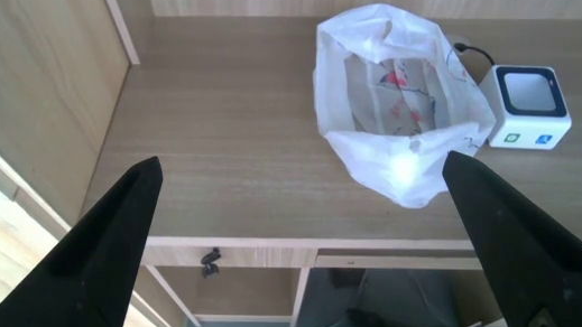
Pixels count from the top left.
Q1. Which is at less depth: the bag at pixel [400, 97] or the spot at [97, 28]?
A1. The spot at [97, 28] is closest.

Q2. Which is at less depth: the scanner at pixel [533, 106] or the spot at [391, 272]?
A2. The scanner at pixel [533, 106] is closest.

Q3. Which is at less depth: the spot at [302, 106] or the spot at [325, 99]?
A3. The spot at [325, 99] is closest.

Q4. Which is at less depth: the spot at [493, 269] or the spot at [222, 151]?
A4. The spot at [493, 269] is closest.

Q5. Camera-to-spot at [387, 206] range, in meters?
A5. 0.500 m.

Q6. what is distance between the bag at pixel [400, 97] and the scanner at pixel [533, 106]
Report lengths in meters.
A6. Roughly 0.178 m.

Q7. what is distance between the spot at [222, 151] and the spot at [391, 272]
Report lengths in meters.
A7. Around 0.837 m.

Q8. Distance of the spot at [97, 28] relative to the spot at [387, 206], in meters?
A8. The distance is about 0.470 m.

